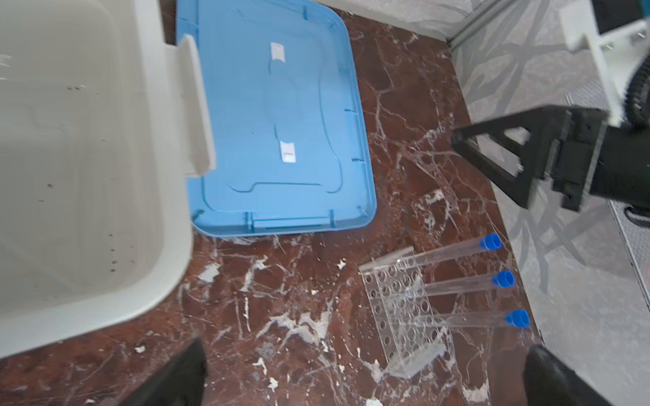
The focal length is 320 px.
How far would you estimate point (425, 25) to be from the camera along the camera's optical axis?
2.287 feet

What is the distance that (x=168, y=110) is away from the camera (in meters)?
0.197

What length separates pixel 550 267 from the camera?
0.637m

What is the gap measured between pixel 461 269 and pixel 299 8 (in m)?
0.474

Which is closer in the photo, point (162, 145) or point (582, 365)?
point (162, 145)

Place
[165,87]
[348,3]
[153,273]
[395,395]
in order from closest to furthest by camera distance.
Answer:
[153,273] < [165,87] < [395,395] < [348,3]

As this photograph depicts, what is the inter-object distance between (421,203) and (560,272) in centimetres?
35.8

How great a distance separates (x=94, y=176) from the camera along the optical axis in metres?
0.319

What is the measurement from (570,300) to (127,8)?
79.1 centimetres

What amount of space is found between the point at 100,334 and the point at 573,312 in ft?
2.481

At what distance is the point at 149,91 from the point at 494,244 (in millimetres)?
326

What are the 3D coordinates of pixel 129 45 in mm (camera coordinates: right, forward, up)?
(-114, 201, 88)

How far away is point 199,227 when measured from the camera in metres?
0.349

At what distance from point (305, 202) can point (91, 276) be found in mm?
213

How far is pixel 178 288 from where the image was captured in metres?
0.335

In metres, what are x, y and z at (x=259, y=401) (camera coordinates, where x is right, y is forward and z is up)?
(-0.061, 0.346, -0.182)

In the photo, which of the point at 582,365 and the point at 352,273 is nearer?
the point at 352,273

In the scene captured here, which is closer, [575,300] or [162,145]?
[162,145]

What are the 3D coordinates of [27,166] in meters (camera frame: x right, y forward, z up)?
(-0.242, 0.299, 0.030)

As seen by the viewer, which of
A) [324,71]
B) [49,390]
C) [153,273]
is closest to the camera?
[153,273]

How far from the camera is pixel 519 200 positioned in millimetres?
214

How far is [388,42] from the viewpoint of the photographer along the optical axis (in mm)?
592

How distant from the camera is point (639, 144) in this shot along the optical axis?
7.57 inches
